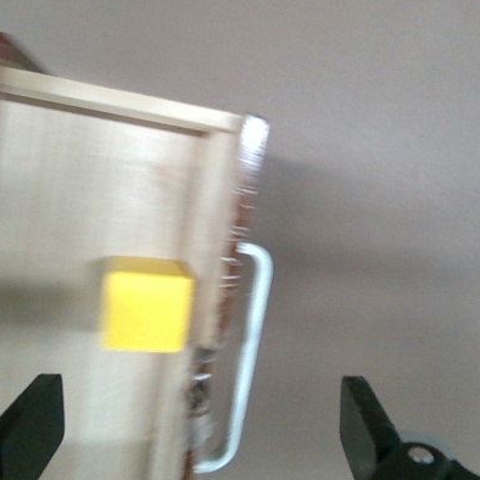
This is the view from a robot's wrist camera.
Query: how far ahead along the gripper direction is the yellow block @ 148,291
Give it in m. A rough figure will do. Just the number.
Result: 0.10
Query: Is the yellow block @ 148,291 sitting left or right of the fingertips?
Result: left
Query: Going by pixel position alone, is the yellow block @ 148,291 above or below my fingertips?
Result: above
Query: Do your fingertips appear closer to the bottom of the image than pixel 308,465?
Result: no
